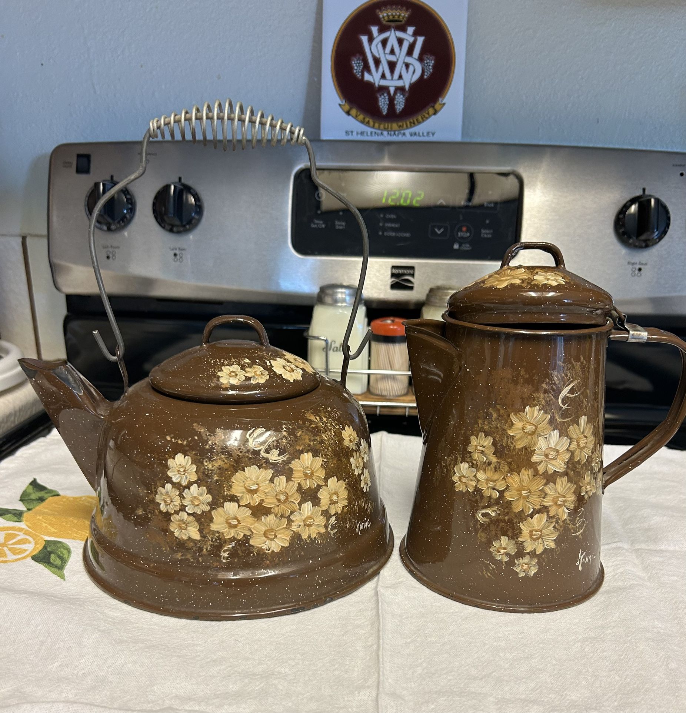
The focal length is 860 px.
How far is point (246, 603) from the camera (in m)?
0.545
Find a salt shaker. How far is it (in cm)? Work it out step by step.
Position in the image: (335, 330)
Endpoints: (330, 284), (351, 393)
Apparent span = √((351 - 330)² + (393 - 284)²) = 111 px
Physical span ≈ 10.9 cm
Depth = focal length · physical span / apparent span = 860 · 10.9 / 111 = 84.5 cm
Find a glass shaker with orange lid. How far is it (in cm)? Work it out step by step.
Position in the image: (389, 357)
Endpoints: (388, 317), (389, 395)
Apparent span = √((389 - 388)² + (395 - 317)²) = 78 px
Physical span ≈ 7.9 cm
Depth = focal length · physical span / apparent span = 860 · 7.9 / 78 = 87.1 cm
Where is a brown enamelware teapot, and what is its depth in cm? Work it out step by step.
Position in the image: (223, 462)
Endpoints: (159, 120), (252, 615)
Apparent span = √((252 - 159)² + (615 - 120)²) = 504 px
Physical span ≈ 32.4 cm
Depth = focal length · physical span / apparent span = 860 · 32.4 / 504 = 55.3 cm
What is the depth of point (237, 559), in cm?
54.4
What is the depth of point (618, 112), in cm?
96.6
